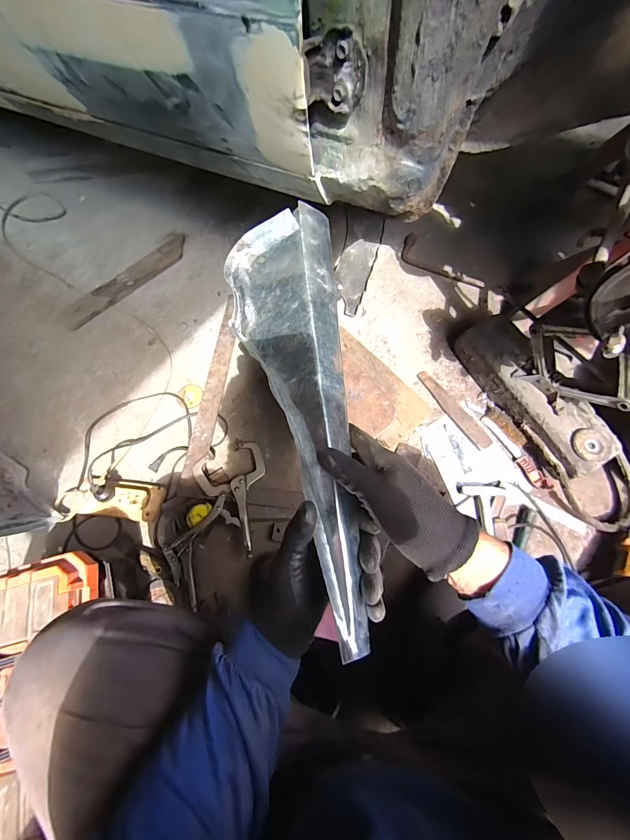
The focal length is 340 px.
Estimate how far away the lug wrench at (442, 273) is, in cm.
103.9
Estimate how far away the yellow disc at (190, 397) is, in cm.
89.3
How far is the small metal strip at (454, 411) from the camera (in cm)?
87.4
